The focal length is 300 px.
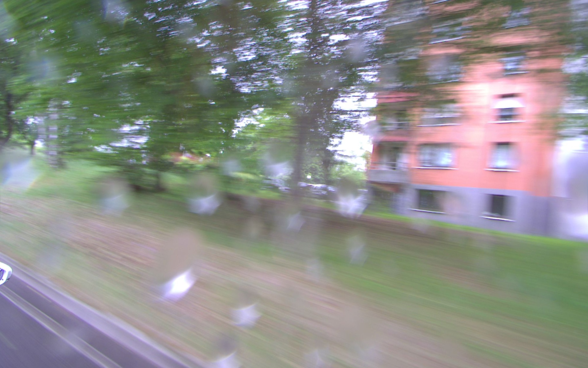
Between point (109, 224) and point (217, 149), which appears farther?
point (109, 224)

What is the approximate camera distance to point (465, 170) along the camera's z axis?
18.0m

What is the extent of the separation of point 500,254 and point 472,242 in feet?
2.87

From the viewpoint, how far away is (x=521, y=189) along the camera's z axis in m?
16.4

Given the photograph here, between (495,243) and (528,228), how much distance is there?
15599 mm

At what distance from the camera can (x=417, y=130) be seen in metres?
5.81

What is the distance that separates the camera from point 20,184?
10538 millimetres

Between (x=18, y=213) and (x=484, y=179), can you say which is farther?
(x=484, y=179)

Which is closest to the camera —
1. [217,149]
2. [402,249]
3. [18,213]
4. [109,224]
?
[217,149]

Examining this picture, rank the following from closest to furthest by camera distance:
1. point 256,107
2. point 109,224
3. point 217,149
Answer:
point 256,107
point 217,149
point 109,224

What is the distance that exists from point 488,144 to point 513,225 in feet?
14.9

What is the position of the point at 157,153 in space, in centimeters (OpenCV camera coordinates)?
(-276, -74, 606)

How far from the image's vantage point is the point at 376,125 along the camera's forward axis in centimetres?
486

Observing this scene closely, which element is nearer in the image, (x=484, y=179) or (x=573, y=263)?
(x=573, y=263)

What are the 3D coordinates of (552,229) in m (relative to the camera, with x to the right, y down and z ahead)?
(14.86, 2.09, 17.45)

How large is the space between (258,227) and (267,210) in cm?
214

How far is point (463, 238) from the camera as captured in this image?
21.2 ft

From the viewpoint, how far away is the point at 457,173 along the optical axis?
18.3 metres

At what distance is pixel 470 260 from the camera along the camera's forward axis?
4962 mm

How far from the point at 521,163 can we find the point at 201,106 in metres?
17.2

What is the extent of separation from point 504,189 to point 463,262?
14888mm

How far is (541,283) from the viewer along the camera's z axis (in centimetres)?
378

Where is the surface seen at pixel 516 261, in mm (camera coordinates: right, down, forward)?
(3499, 1055, 4775)
